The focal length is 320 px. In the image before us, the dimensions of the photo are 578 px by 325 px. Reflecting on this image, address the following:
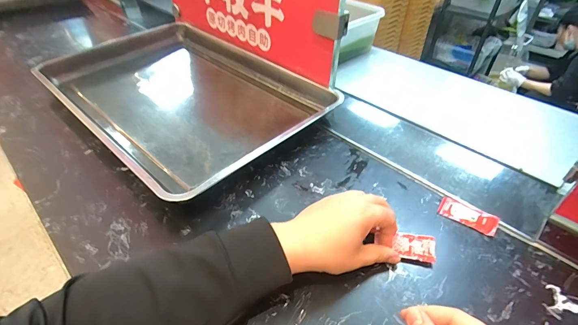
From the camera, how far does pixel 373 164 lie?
0.540 meters

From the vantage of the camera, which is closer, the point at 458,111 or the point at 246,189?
the point at 246,189

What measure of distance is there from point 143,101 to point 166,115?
0.270 feet

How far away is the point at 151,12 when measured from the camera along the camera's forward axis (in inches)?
46.36

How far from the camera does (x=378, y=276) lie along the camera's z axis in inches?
15.44

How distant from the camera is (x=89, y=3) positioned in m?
1.050

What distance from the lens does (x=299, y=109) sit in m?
0.664

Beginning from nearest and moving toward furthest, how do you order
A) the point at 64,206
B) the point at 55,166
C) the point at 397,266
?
the point at 397,266
the point at 64,206
the point at 55,166

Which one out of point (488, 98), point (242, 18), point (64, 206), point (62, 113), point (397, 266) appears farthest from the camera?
point (488, 98)

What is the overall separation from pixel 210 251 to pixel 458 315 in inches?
9.11

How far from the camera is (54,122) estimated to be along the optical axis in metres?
0.585

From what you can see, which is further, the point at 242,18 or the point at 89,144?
the point at 242,18

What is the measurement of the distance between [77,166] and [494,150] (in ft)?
2.997

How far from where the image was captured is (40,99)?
0.644 meters

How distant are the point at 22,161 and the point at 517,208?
75.2cm

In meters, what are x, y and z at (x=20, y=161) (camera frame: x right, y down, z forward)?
(-0.417, -0.002, 0.501)

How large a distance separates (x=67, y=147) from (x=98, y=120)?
7.0cm

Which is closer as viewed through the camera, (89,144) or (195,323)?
(195,323)

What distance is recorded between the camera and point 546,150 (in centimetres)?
75.1

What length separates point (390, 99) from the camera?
34.77 inches

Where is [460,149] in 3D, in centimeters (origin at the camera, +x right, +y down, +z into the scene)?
(30.5, -2.3, 57.3)

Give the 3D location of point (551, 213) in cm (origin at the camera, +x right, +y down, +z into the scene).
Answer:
(36.9, 7.2, 45.4)

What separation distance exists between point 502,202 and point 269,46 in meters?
0.523
